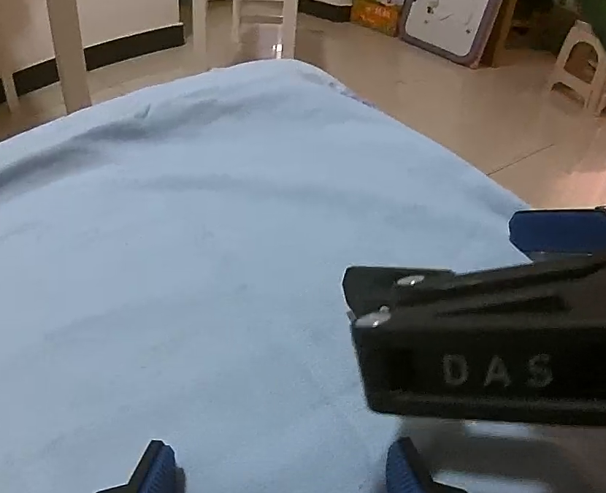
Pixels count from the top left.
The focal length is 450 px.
- Looking at this photo, what's the depth of point (34, 21) in inches? Reply in plain English.
- Looks like 54 inches.
- How far is the light blue cloth seen at (104, 320) from where the picture was taken in inches? Reply in plain English.
- 6 inches, roughly.
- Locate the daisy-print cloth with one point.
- No daisy-print cloth in view, so I can't say.
